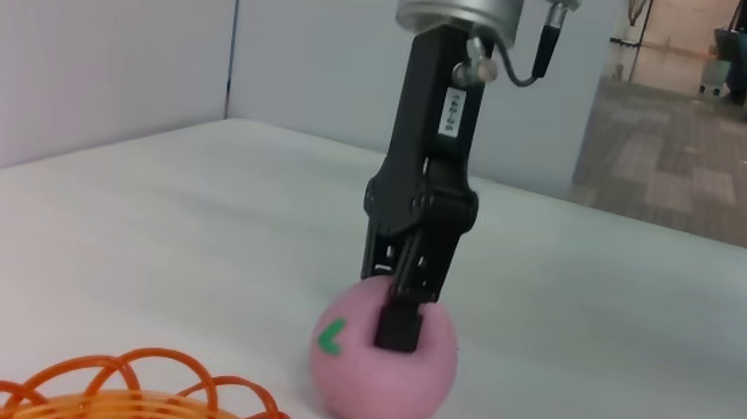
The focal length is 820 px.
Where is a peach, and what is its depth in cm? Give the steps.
Position in the image: (383, 384)
Opposite edges: (317, 323), (449, 392)
Size in pixels = √((449 - 317)² + (392 - 323)²) = 149 px
Real size ≈ 6.9 cm
Distance from the camera = focal length · real size / size in pixels = 820 · 6.9 / 149 = 38.0 cm
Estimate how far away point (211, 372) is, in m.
0.407
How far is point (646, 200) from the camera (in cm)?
275.2
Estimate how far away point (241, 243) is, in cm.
57.2
